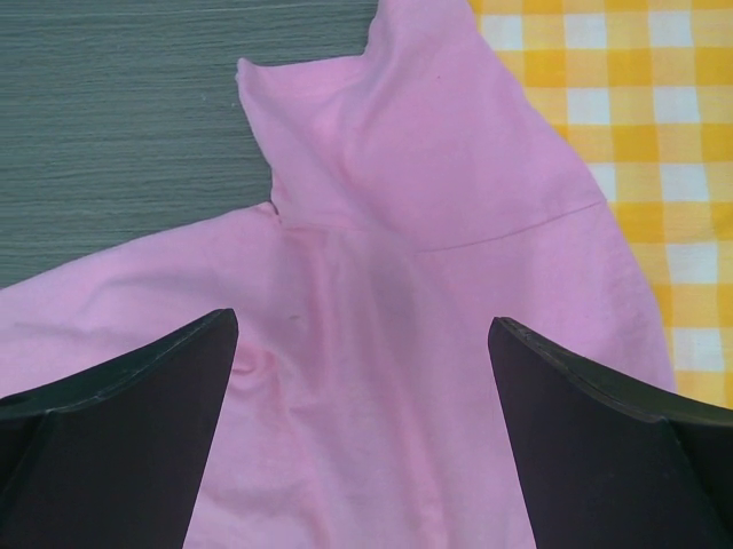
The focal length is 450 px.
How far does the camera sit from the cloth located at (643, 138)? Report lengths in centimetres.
Approximately 27.1 centimetres.
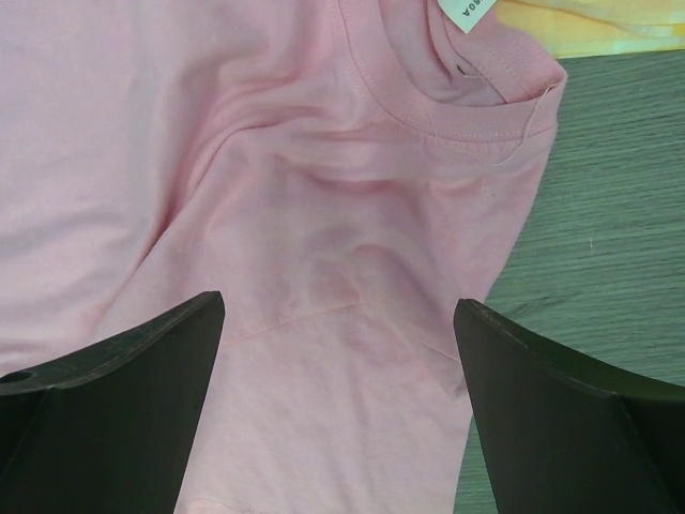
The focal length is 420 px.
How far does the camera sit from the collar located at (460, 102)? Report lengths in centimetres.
Approximately 19.9 centimetres.
